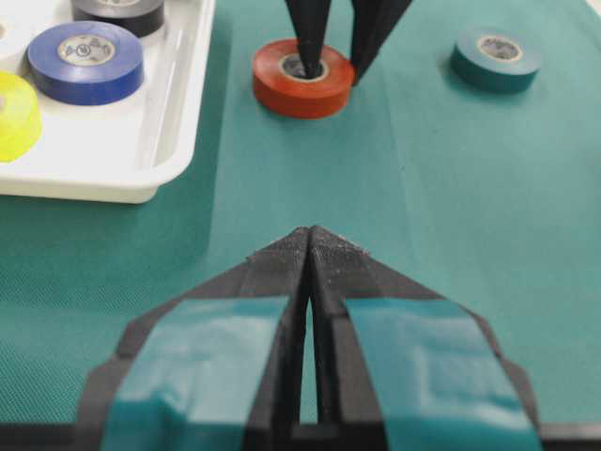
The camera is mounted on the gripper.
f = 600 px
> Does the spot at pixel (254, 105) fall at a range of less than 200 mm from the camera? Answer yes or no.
No.
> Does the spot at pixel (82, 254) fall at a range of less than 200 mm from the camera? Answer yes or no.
No.
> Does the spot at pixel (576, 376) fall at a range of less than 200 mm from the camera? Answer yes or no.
No.
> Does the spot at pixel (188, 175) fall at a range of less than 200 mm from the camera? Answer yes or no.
No.
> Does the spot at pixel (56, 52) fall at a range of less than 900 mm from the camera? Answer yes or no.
Yes.
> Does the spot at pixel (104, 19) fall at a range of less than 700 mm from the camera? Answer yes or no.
Yes.
